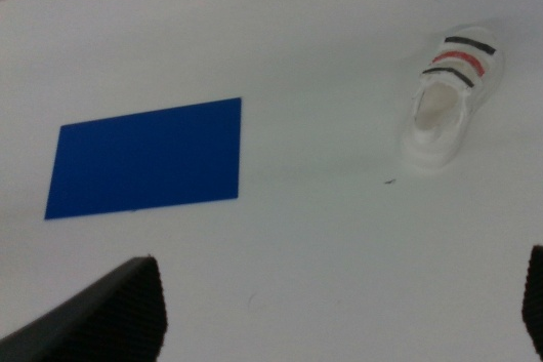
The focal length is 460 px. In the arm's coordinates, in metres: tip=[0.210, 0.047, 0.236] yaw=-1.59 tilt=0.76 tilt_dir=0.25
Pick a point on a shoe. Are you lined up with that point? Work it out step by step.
Shoe: at (449, 101)
Spot straight below the gripper: (419, 338)
Gap right in the picture ≈ 0.037 m
Gap up in the picture ≈ 0.175 m
Picture right, in the arm's axes = (cos(yaw), sin(yaw)) = (cos(-1.59), sin(-1.59)) = (-0.019, -1.000)
Picture up, in the arm's axes = (-sin(yaw), cos(yaw)) = (1.000, -0.019)
Move = gap right × picture right + gap up × picture up = 0.037 × (-0.019, -1.000) + 0.175 × (1.000, -0.019) = (0.174, -0.040) m
Target = tip + move = (0.210, 0.047) + (0.174, -0.040) = (0.384, 0.007) m
Distance to move = √(0.174² + (-0.040)²) = 0.179 m
Lined up (within 0.02 m)? 0.179 ≥ 0.02, so no
